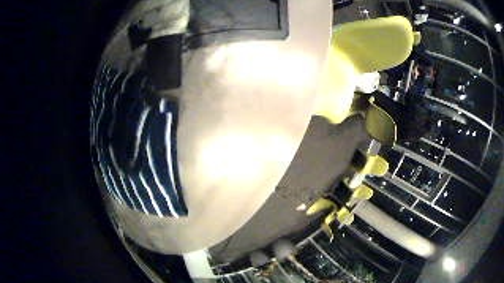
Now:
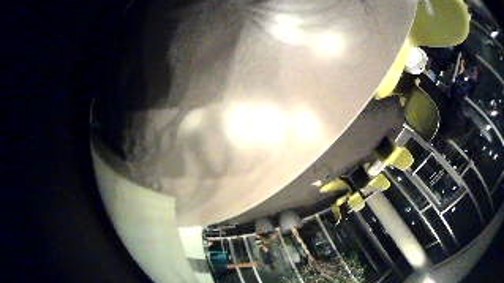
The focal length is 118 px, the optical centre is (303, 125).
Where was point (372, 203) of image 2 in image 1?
[360, 213]
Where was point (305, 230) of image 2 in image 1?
[304, 256]
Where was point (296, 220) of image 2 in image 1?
[290, 246]
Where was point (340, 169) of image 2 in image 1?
[321, 189]
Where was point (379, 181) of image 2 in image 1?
[362, 191]
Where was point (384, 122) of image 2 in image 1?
[352, 137]
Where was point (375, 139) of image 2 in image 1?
[348, 154]
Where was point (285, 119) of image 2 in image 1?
[248, 183]
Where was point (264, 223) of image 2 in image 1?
[259, 256]
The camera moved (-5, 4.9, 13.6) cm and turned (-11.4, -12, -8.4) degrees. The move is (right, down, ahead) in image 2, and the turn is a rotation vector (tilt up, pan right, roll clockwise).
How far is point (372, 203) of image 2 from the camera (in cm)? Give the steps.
In image 1: (360, 213)
Lens distortion: too large to triangulate
Estimated depth ≈ 270.5 cm
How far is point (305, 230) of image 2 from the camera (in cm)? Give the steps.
In image 1: (304, 256)
Lens distortion: too large to triangulate
Estimated depth ≈ 278.6 cm
